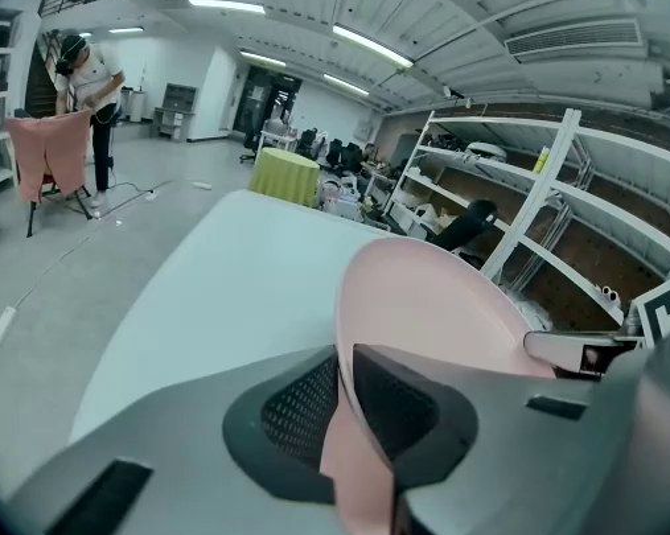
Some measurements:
Is the point at column 480, row 282 nearer to the point the photo was taken from than the point at column 356, row 153? Yes or no?
yes
Which one is more distant from the lens: the point at column 263, row 159 or the point at column 440, row 90?
the point at column 440, row 90
Distance of the point at column 190, row 197 from the lens?
1.96 m
How much distance separates the camera from the point at column 221, row 164?
3.20 m
